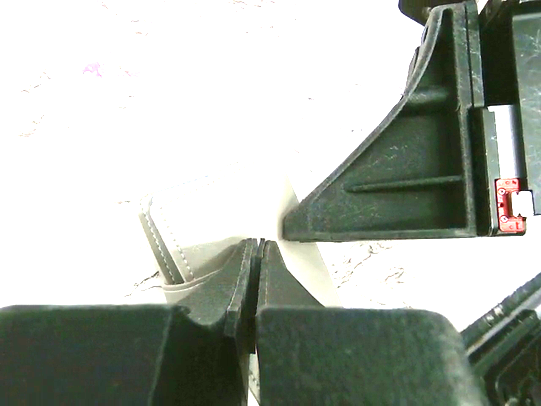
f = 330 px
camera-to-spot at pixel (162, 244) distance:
14.5 centimeters
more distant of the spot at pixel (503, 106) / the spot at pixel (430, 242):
the spot at pixel (430, 242)
